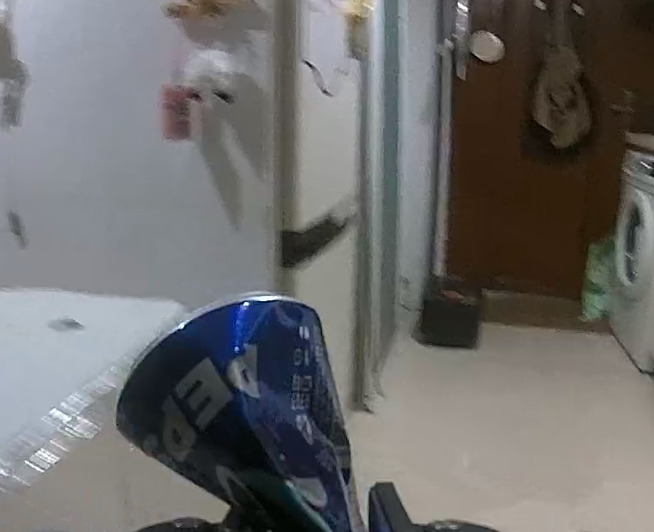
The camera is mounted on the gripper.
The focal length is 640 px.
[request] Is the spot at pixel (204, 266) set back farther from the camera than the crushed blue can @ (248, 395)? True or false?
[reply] true
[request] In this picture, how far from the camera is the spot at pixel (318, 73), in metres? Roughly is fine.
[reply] 1.22 m
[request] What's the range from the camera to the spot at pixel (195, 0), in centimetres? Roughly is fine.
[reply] 106 cm
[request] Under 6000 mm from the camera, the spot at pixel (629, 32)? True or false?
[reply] true
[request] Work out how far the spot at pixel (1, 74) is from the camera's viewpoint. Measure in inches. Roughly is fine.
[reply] 47 in
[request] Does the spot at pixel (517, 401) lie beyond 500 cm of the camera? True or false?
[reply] false
